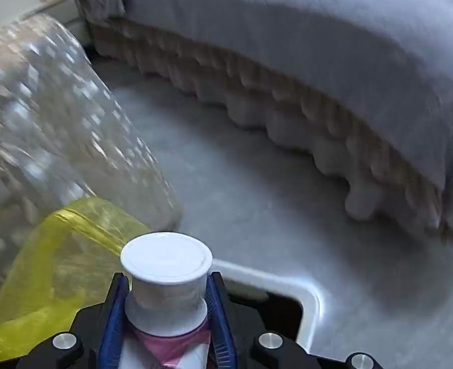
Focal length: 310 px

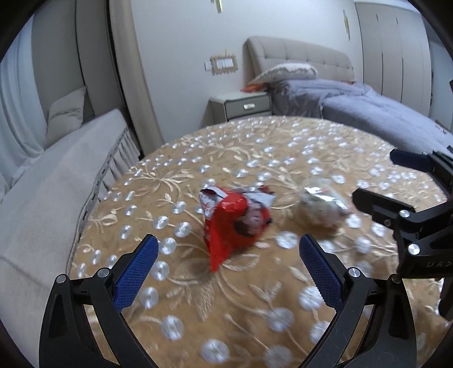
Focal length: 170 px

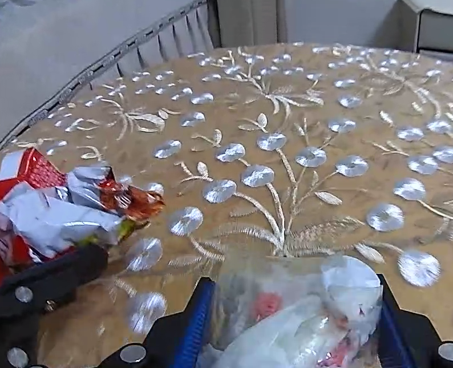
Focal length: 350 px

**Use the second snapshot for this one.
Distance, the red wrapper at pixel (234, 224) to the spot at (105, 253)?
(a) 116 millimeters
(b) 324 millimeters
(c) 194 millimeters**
c

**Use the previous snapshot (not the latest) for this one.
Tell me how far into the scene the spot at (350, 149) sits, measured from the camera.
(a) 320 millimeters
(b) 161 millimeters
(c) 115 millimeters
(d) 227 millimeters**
a

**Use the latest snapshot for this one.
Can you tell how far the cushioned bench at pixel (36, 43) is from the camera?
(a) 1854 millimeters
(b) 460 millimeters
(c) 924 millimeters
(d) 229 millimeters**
b

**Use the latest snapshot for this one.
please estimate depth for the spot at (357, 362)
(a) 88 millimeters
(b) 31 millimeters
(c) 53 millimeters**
a

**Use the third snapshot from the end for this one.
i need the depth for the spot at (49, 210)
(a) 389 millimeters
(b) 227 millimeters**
b

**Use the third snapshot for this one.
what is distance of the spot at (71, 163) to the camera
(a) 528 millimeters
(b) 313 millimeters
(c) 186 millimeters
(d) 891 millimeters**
b

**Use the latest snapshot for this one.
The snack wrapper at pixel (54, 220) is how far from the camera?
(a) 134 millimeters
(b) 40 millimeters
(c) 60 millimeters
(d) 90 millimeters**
a

